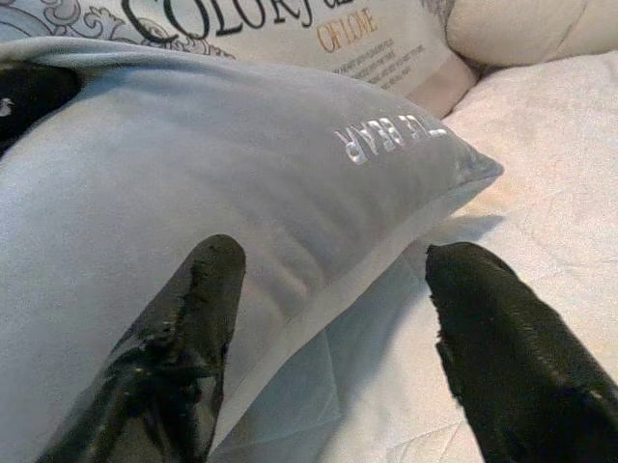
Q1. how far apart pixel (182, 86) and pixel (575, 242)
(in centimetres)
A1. It comes to 32.0 centimetres.

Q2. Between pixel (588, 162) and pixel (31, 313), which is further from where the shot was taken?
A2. I think pixel (588, 162).

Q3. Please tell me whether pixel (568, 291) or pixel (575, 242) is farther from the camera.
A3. Pixel (575, 242) is farther.

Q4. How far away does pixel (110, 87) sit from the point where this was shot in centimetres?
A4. Around 20.2 centimetres.

